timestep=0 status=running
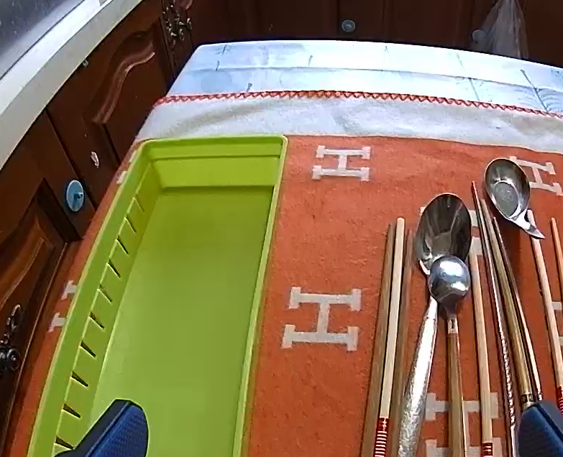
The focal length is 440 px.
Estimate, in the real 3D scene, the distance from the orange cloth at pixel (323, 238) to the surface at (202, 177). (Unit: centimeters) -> 10.7
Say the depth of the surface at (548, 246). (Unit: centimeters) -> 28.2
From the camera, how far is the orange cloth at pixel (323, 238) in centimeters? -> 30.4
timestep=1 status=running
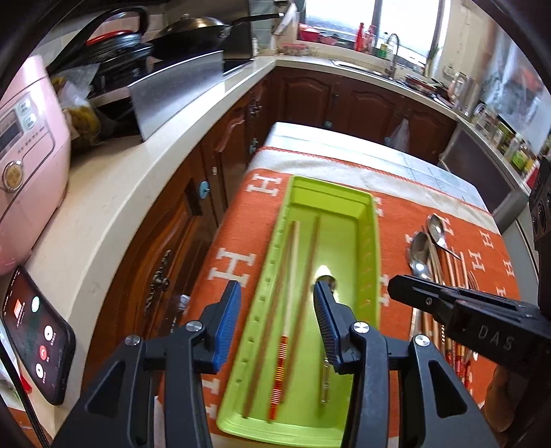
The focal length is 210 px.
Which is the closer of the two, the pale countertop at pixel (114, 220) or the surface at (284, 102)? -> pale countertop at pixel (114, 220)
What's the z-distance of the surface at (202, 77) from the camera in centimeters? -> 32.0
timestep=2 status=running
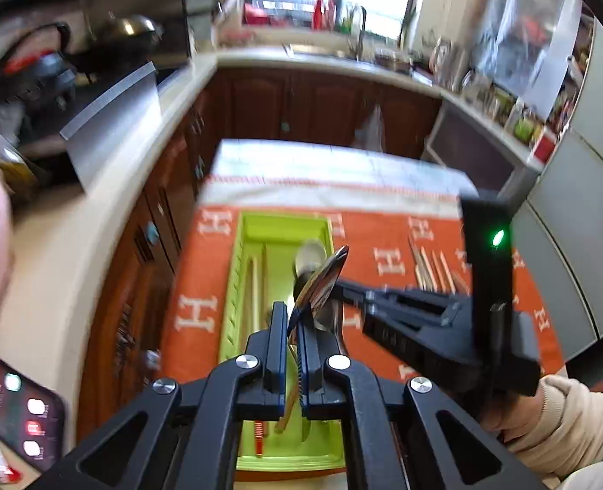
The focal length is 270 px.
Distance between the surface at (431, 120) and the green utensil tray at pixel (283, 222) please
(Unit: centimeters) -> 118.5
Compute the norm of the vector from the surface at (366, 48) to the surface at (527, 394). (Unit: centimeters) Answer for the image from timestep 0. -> 42.7
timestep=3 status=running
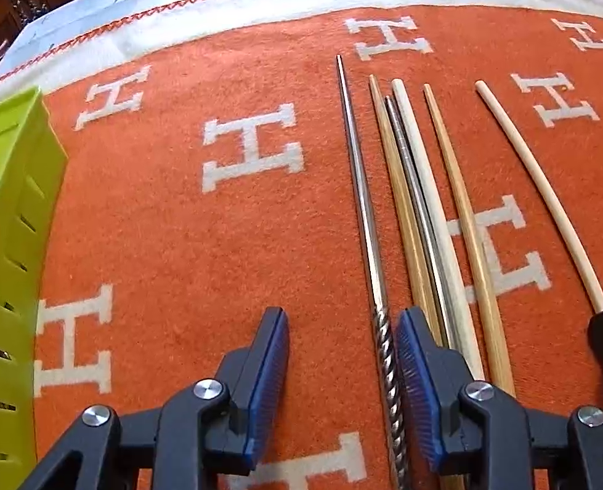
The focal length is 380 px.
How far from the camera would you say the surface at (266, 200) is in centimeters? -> 14.8
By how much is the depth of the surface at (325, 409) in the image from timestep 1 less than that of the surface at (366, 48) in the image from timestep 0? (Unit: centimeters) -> 35.4
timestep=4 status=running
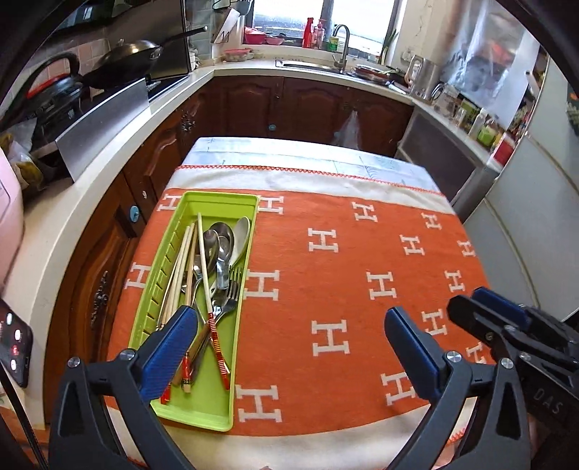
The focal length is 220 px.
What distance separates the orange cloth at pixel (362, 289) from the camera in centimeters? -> 28.3
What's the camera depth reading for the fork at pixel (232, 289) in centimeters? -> 25.1
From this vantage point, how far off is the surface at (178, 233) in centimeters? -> 27.9
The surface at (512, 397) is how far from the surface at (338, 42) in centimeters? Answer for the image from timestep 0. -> 44.9
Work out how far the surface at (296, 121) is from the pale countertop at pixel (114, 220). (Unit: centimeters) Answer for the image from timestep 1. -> 104.3
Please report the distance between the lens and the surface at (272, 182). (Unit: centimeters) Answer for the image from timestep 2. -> 44.4
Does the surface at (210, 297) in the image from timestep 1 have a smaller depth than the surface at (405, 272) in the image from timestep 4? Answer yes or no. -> Yes.
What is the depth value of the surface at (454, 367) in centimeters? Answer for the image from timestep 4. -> 5.4
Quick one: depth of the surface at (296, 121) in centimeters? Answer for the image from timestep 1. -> 98.7
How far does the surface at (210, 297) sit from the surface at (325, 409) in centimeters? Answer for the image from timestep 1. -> 16.5
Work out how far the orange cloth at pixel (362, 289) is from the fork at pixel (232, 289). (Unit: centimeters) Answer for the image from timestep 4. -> 16.8
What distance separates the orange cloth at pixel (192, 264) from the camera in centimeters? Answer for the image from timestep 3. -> 13.8
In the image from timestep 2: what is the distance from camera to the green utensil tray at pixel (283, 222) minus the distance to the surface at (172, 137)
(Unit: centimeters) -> -16.3
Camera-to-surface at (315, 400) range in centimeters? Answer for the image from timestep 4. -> 19.4
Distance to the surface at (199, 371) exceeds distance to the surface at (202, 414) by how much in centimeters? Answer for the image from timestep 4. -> 3.0
